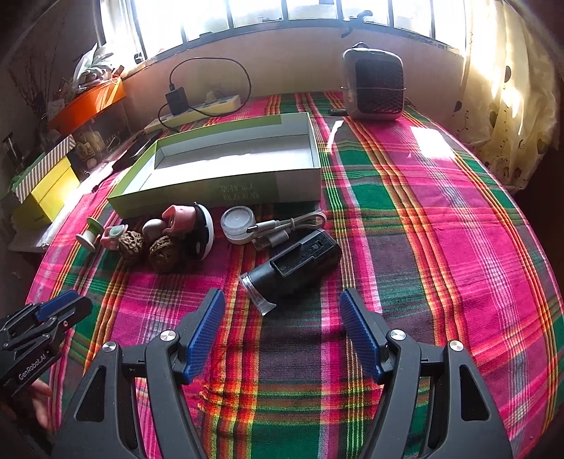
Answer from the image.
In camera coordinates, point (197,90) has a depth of 19.0 inches.
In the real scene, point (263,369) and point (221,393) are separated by 1.2 inches, point to point.
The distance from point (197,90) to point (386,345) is 26.6 inches.
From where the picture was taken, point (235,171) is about 9.6 inches away.
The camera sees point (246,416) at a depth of 3.6 inches.
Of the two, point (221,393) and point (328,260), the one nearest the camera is point (221,393).
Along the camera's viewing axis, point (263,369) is 4.3 inches out.
